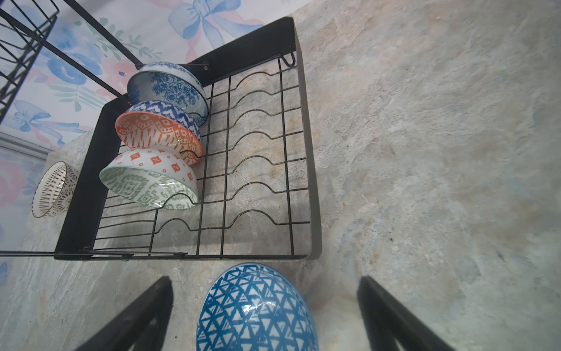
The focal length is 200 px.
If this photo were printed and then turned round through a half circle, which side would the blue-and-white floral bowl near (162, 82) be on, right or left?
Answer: right
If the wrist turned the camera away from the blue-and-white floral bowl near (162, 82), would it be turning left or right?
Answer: right
